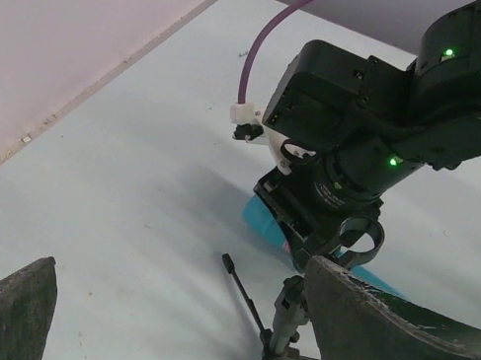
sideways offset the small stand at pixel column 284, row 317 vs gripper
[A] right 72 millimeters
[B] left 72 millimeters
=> [A] right 72 millimeters
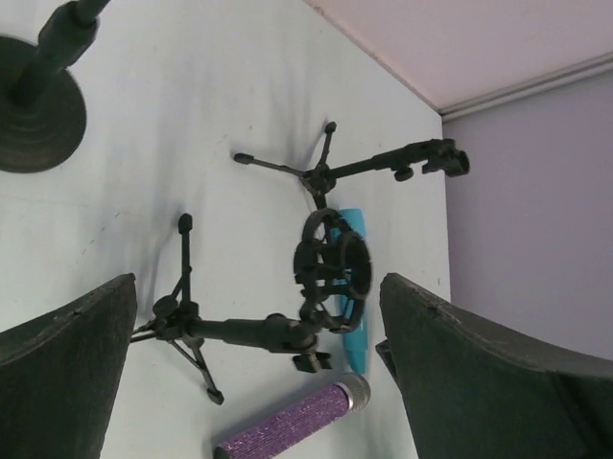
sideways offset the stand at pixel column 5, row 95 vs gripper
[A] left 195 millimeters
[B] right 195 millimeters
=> [A] left 195 millimeters
